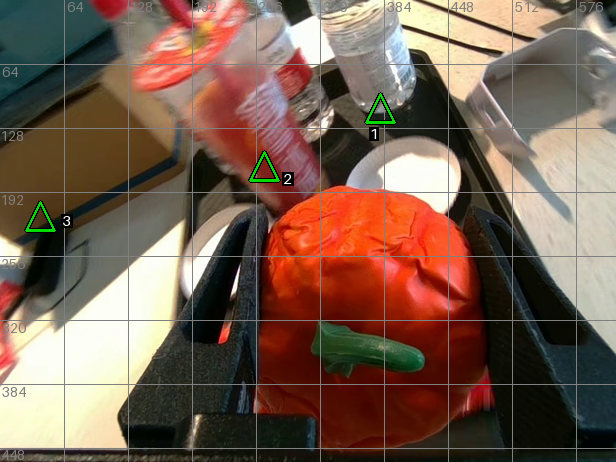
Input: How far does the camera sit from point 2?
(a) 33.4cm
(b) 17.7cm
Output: a
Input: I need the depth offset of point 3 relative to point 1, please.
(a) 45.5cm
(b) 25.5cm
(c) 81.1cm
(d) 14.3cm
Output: d
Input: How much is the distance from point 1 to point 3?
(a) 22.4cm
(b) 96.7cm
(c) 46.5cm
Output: c
